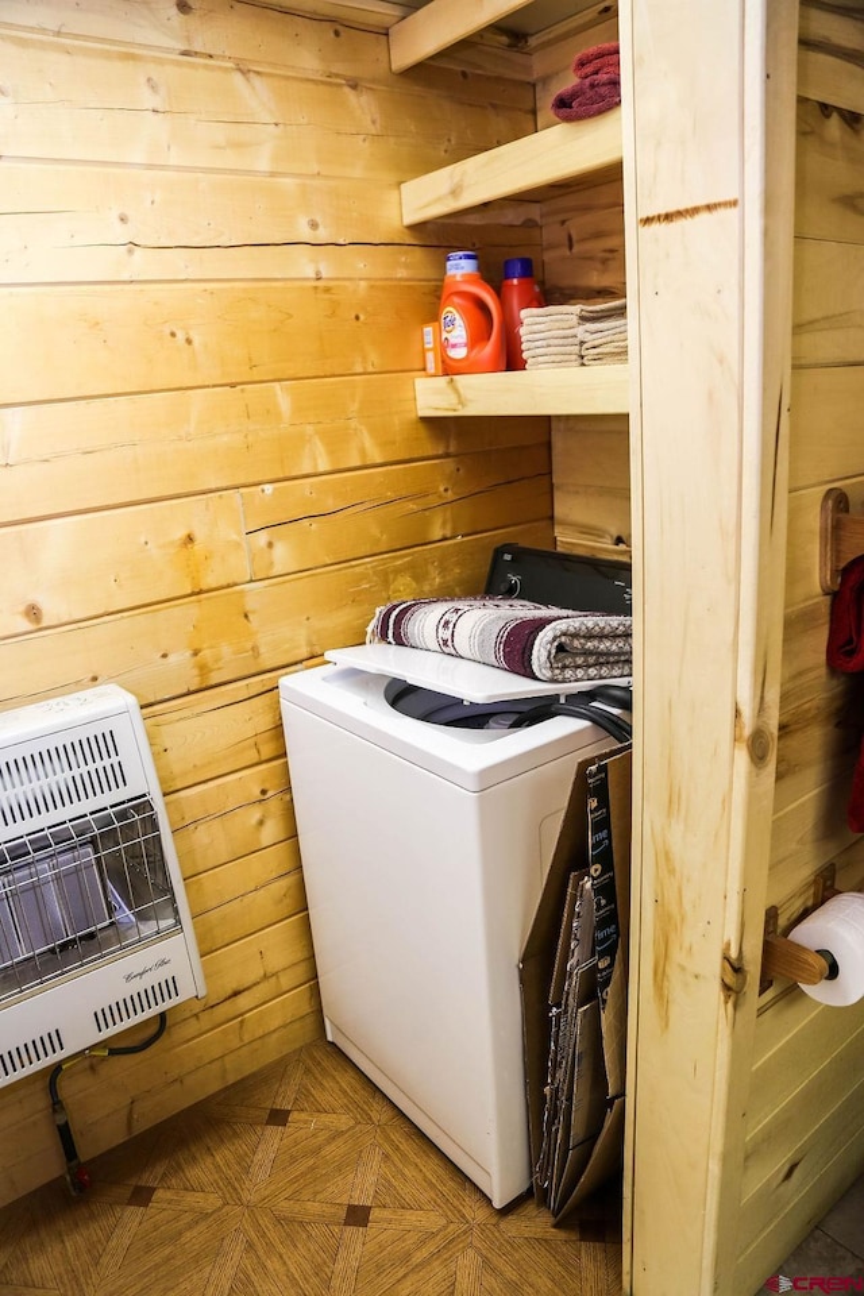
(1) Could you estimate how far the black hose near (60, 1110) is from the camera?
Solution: 2.10 m.
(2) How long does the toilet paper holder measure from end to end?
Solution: 0.20 m.
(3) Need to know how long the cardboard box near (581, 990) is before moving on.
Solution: 0.73 m.
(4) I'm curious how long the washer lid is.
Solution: 0.51 m.
